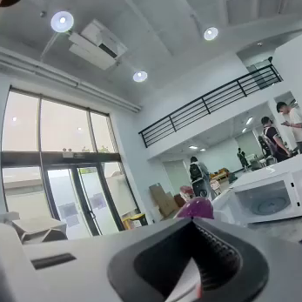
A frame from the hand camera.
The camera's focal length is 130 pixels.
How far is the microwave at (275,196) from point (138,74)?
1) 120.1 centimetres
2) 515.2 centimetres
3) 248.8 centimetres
2

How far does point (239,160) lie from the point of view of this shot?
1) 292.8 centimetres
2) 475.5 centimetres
2

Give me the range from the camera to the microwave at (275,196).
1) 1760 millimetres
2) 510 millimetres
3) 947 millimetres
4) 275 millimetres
2

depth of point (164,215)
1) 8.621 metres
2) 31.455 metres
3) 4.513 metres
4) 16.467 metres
3

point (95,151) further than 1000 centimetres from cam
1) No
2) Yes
1

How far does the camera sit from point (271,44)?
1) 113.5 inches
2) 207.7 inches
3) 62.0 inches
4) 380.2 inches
1

